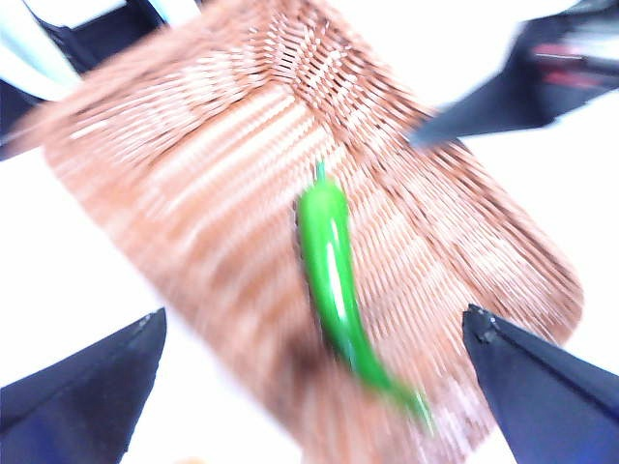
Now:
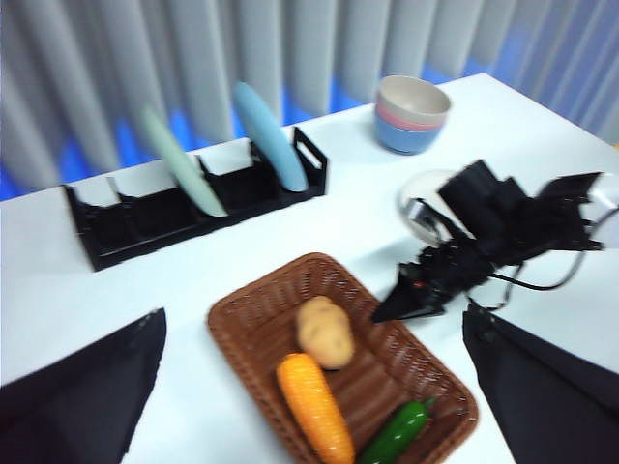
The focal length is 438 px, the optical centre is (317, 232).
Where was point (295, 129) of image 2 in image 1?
out of view
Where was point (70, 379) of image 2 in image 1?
on the gripper
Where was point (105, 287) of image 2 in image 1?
out of view
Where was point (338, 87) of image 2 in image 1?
out of view
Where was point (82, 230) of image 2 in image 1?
out of view
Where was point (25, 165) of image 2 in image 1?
out of view
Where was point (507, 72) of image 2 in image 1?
out of view
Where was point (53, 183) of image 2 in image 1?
out of view
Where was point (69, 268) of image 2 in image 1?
out of view
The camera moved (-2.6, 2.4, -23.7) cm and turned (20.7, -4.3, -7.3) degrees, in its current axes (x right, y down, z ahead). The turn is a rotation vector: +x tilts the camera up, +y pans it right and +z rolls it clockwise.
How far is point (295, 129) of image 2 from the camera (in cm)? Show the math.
Match in image 1: out of view, so can't triangulate
Estimated depth ~ 81.2 cm
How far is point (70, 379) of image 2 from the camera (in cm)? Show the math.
Match in image 1: it moves with the camera, so can't triangulate
Estimated depth ~ 8.8 cm
